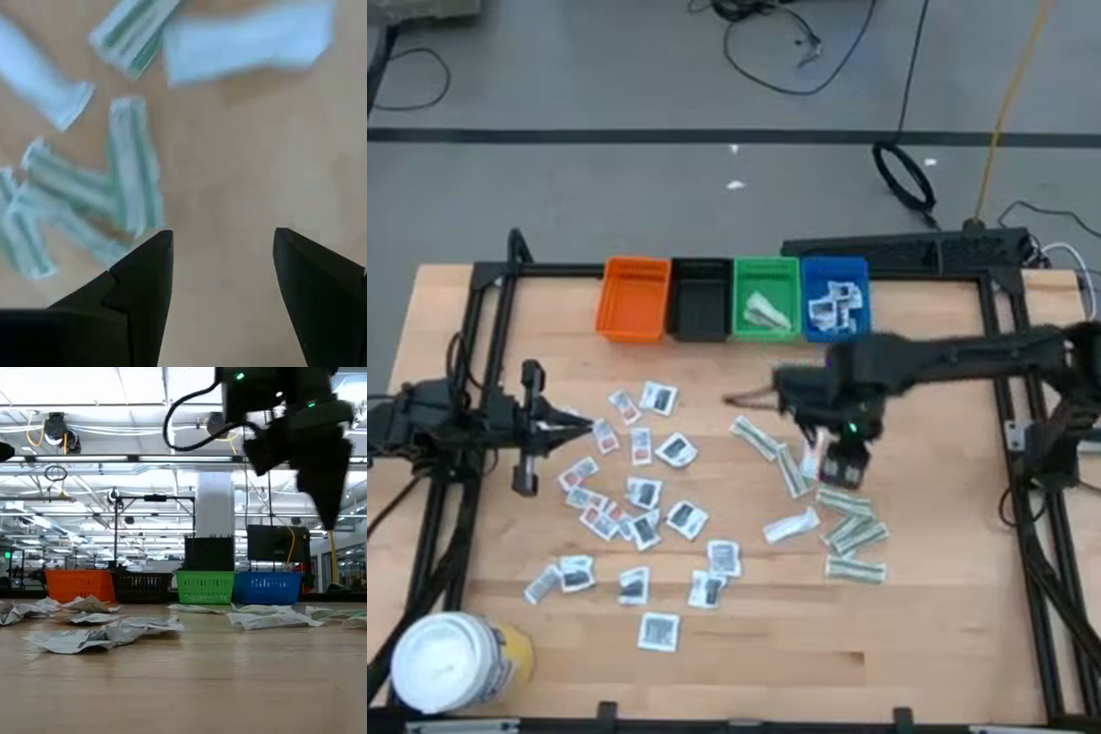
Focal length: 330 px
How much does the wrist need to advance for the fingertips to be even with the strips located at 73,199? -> About 10.7 centimeters.
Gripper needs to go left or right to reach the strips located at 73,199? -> Left.
